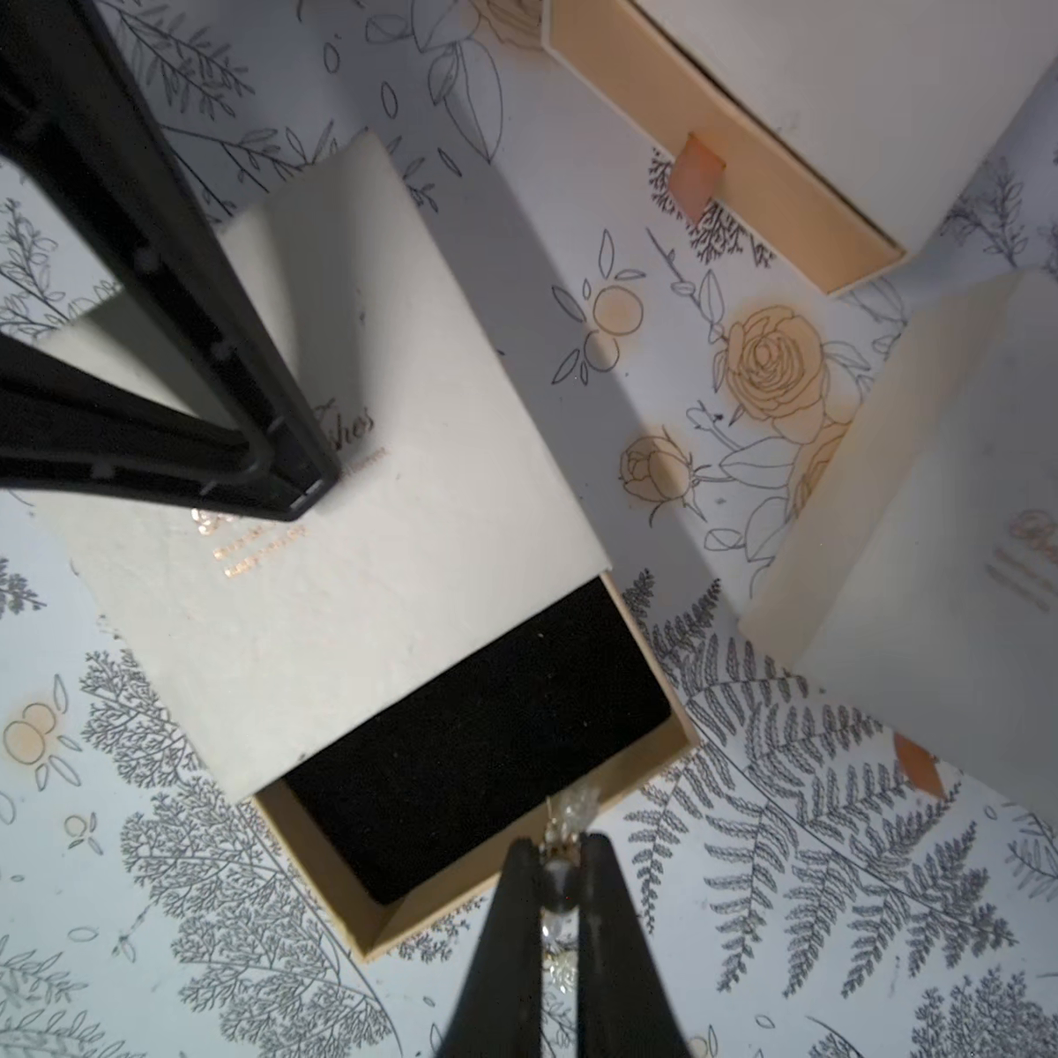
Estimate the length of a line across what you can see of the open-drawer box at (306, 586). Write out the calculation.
Actual span: about 9.1 cm
Edges: (155, 687), (538, 433)
Apparent span = sqrt((538 - 155)^2 + (687 - 433)^2) = 460 px
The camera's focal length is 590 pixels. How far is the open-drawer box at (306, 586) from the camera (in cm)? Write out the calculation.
Depth = focal length * actual span / apparent span = 590 * 9.1 / 460 = 11.7 cm
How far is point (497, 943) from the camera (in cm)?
7.2
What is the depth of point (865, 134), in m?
0.116
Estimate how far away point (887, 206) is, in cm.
11.8
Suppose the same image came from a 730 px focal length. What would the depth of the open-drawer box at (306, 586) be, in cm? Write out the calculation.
Depth = focal length * actual span / apparent span = 730 * 9.1 / 460 = 14.4 cm
